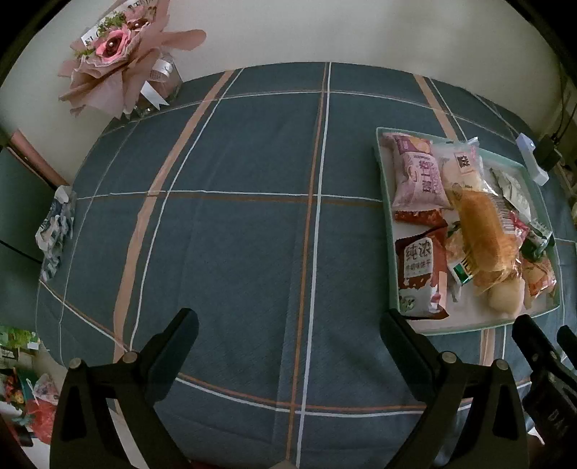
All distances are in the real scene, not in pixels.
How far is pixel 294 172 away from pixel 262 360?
181mm

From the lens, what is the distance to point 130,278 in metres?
0.20

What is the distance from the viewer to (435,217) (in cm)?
17.1

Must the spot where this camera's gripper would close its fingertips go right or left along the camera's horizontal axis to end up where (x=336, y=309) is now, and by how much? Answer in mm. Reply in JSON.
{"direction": "right", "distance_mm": 37}

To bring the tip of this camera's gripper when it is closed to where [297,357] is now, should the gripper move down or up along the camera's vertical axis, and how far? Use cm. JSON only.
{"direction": "down", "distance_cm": 4.7}

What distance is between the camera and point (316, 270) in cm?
17.7

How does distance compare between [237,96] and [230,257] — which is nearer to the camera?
[230,257]

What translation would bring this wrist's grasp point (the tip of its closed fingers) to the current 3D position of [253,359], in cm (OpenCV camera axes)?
(-2.5, 5.2, 2.2)

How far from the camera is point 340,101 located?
0.28m

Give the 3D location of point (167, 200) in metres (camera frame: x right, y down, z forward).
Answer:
(-0.145, -0.055, 0.237)

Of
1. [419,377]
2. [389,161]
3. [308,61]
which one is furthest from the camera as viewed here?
[308,61]

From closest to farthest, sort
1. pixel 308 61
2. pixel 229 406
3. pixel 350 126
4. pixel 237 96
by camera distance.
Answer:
pixel 229 406, pixel 350 126, pixel 237 96, pixel 308 61

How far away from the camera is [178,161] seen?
0.878ft

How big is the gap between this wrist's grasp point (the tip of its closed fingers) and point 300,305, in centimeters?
3.9

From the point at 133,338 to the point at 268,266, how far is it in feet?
0.52

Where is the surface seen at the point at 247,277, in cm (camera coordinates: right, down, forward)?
(-3.3, 2.7, 18.2)

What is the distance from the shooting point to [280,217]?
0.20 m

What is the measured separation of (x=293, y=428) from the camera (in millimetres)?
127

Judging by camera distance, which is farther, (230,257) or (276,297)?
(230,257)

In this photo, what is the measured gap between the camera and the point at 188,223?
216 mm

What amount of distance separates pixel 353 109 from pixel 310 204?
18.4 cm

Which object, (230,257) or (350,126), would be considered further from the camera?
(350,126)

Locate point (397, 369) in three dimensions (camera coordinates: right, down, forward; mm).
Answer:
(84, 95, 136)

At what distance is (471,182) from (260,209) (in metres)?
0.22

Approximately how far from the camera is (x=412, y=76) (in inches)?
12.73

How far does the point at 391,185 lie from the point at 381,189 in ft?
0.04

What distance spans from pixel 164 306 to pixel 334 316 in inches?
5.97
